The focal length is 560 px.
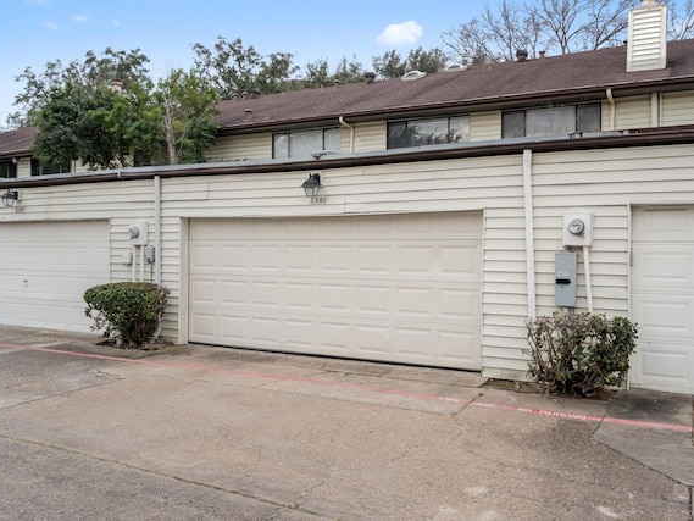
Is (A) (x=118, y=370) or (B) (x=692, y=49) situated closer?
(A) (x=118, y=370)

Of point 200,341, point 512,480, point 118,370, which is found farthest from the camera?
point 200,341

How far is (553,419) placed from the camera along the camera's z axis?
546cm

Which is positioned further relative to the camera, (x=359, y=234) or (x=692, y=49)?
(x=692, y=49)

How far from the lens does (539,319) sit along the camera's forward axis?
6.55 m

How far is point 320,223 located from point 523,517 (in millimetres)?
5576

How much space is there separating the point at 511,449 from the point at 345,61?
3060 centimetres

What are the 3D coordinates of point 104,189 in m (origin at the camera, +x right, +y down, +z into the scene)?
(-4.38, -1.28, 10.13)

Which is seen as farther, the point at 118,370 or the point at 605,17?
the point at 605,17

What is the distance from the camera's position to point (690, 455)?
4.45 metres

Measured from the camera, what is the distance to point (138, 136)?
49.6 ft

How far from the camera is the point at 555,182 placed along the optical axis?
6673 millimetres

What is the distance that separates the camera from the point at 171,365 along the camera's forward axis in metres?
7.98

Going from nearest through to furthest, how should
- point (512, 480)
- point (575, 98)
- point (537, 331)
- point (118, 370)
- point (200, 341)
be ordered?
point (512, 480) < point (537, 331) < point (118, 370) < point (200, 341) < point (575, 98)

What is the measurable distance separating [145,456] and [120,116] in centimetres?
1283

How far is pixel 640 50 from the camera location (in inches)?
457

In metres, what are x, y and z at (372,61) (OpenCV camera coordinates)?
(1.56, -12.06, 33.66)

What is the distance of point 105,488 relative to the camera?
3.97 m

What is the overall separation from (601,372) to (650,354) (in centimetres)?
87

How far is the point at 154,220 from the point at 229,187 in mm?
1652

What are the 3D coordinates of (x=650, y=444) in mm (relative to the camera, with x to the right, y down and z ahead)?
(2605, 1579, 4702)

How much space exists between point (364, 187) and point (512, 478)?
15.6 ft

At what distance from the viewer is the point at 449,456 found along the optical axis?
14.8 feet
